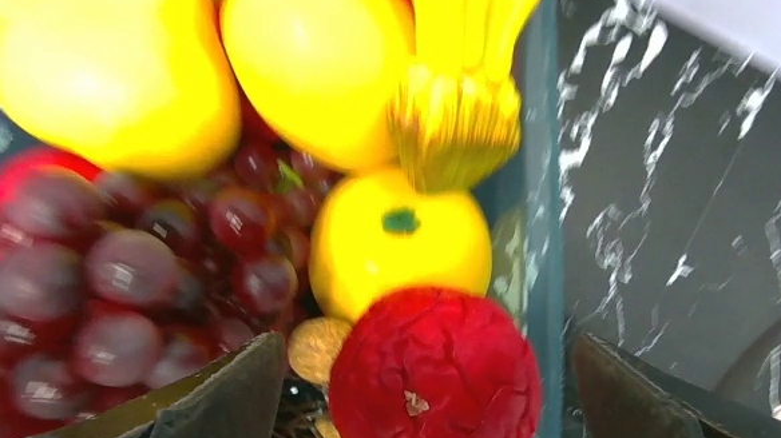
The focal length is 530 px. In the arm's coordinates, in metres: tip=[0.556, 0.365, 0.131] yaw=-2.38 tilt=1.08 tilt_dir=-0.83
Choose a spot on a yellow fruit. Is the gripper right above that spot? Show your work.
Yellow fruit: at (401, 238)
Going straight down, the gripper lands at: (427, 344)
Gap right in the image: about -0.009 m
Gap up in the image: about 0.042 m
Image right, in the arm's axes = (cos(yaw), sin(yaw)) = (cos(-2.38), sin(-2.38)) = (-0.724, -0.690)
Image up, in the arm's axes = (-sin(yaw), cos(yaw)) = (0.690, -0.724)
Move = gap right * image right + gap up * image up = -0.009 * (-0.724, -0.690) + 0.042 * (0.690, -0.724) = (0.035, -0.024) m
Target = tip + move = (0.556, 0.365) + (0.035, -0.024) = (0.591, 0.341) m
Distance to move = sqrt(0.035^2 + (-0.024)^2) = 0.042 m
Lined up (within 0.02 m)? 0.042 >= 0.02, so no
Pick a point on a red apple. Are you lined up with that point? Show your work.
Red apple: at (435, 398)
Going straight down, the gripper lands at: (427, 344)
Gap right in the image: about 0.002 m
Gap up in the image: about -0.015 m
Image right, in the arm's axes = (cos(yaw), sin(yaw)) = (cos(-2.38), sin(-2.38)) = (-0.724, -0.690)
Image up, in the arm's axes = (-sin(yaw), cos(yaw)) = (0.690, -0.724)
Move = gap right * image right + gap up * image up = 0.002 * (-0.724, -0.690) + (-0.015) * (0.690, -0.724) = (-0.012, 0.009) m
Target = tip + move = (0.556, 0.365) + (-0.012, 0.009) = (0.544, 0.374) m
Distance to move = sqrt((-0.012)^2 + 0.009^2) = 0.015 m
Lined up (within 0.02 m)? 0.015 < 0.02, so yes
